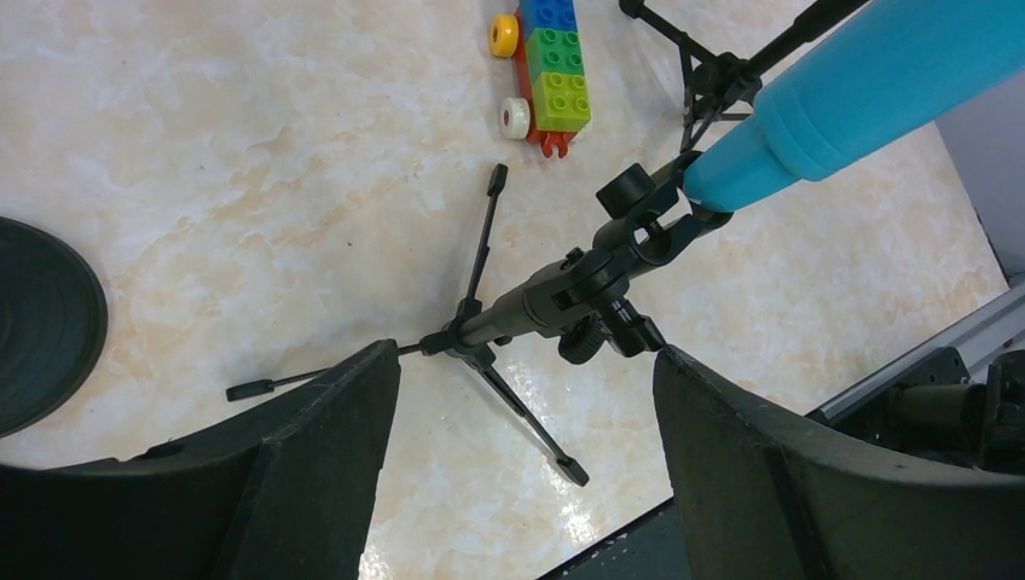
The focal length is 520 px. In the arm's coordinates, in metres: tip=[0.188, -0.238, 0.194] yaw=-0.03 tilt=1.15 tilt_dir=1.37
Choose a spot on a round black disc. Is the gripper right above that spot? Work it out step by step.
Round black disc: pixel (38, 314)
Spot straight below the gripper: (415, 391)
Gap right in the image ≈ -0.183 m
Gap up in the image ≈ 0.032 m
Image right, in the arm's axes = (cos(yaw), sin(yaw)) = (cos(-0.03), sin(-0.03)) = (1.000, -0.030)
Image up, in the arm's axes = (-sin(yaw), cos(yaw)) = (0.030, 1.000)
Move = gap right × image right + gap up × image up = -0.183 × (1.000, -0.030) + 0.032 × (0.030, 1.000) = (-0.182, 0.037) m
New position = tip + move = (0.188, -0.238) + (-0.182, 0.037) = (0.006, -0.201) m
Length of the move = √((-0.182)² + 0.037²) = 0.186 m
Lined up (within 0.02 m)? 0.186 ≥ 0.02, so no
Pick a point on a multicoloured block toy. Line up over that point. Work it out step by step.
Multicoloured block toy: pixel (550, 67)
Spot straight below the gripper: (415, 391)
Gap right in the image ≈ 0.068 m
Gap up in the image ≈ 0.205 m
Image right, in the arm's axes = (cos(yaw), sin(yaw)) = (cos(-0.03), sin(-0.03)) = (1.000, -0.030)
Image up, in the arm's axes = (-sin(yaw), cos(yaw)) = (0.030, 1.000)
Move = gap right × image right + gap up × image up = 0.068 × (1.000, -0.030) + 0.205 × (0.030, 1.000) = (0.074, 0.203) m
New position = tip + move = (0.188, -0.238) + (0.074, 0.203) = (0.262, -0.035) m
Length of the move = √(0.074² + 0.203²) = 0.216 m
Lined up before moving (within 0.02 m)? 0.216 ≥ 0.02, so no
